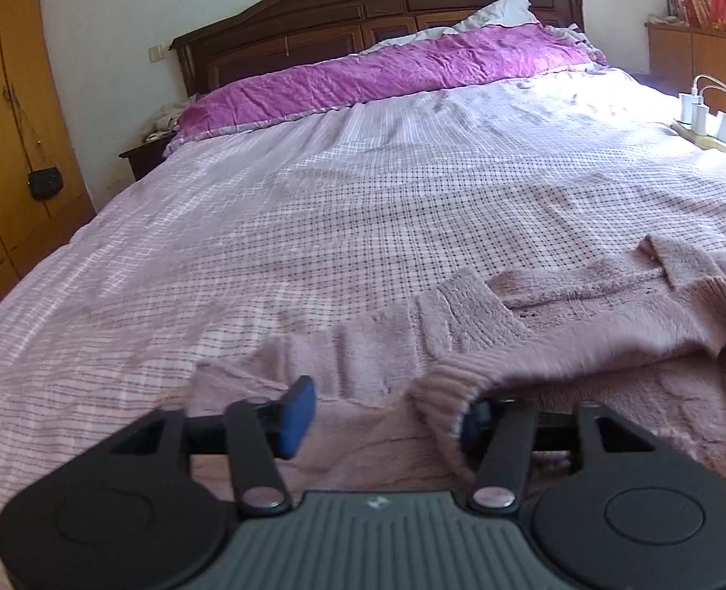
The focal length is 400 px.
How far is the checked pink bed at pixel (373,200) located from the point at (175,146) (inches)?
approx. 43.9 inches
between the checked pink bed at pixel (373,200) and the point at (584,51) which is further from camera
the point at (584,51)
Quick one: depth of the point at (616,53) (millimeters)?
approx. 1579 millimeters
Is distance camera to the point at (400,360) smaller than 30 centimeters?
yes
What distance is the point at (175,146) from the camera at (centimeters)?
approx. 120.3 centimeters
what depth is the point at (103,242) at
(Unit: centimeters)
approx. 55.2 centimeters
